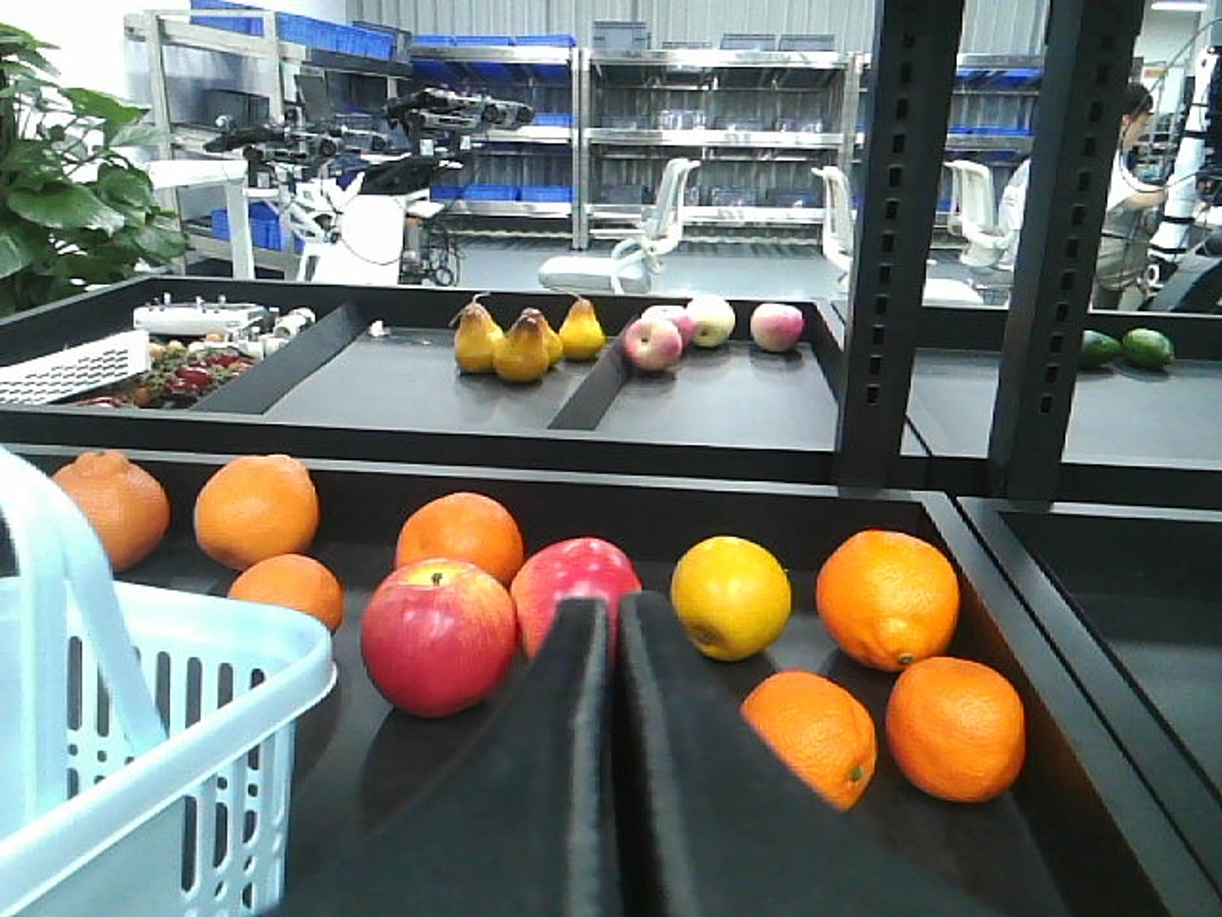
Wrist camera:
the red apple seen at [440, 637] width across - 0.093 m
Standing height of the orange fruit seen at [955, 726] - 0.072 m
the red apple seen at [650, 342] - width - 0.085 m
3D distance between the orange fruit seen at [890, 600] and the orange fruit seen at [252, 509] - 0.473 m
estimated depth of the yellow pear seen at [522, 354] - 1.282 m
